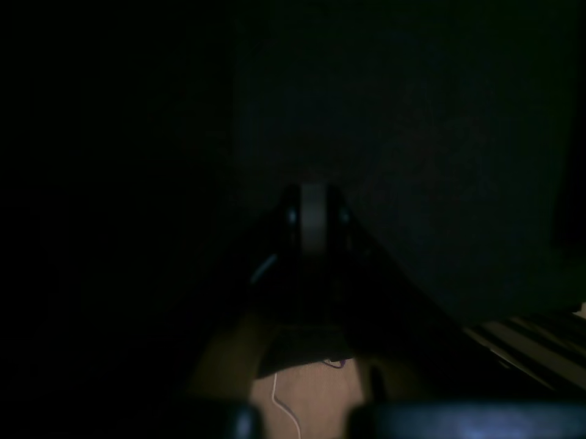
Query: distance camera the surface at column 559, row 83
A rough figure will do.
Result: roughly 0.16 m
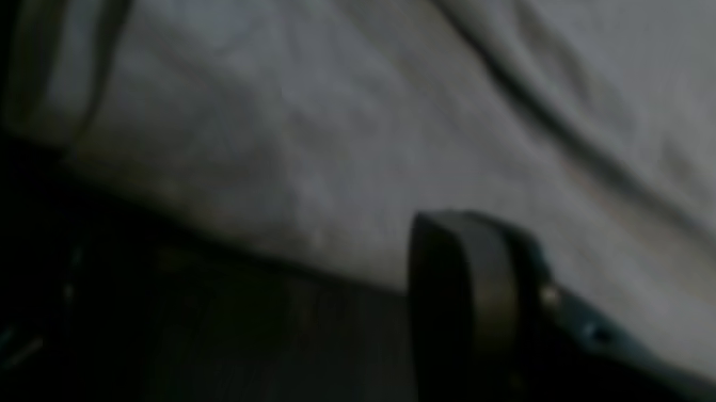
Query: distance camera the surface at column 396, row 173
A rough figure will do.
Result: roughly 0.16 m
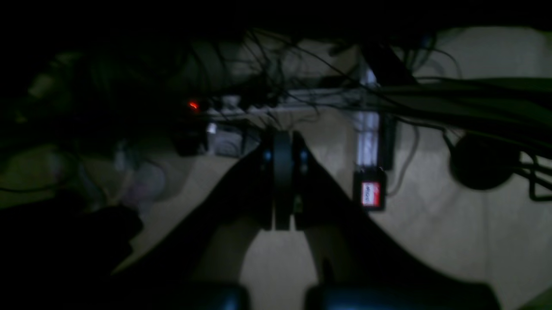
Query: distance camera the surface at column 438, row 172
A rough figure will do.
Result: roughly 0.69 m
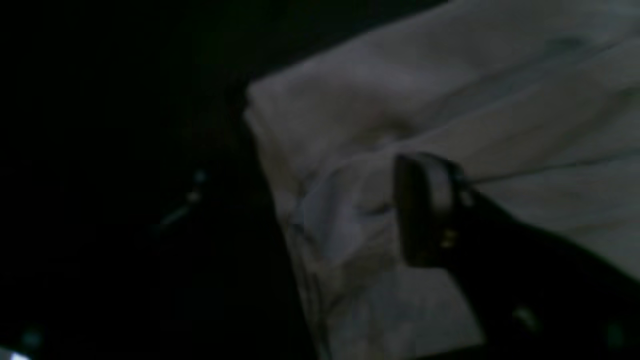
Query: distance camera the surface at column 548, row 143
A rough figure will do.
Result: roughly 0.14 m
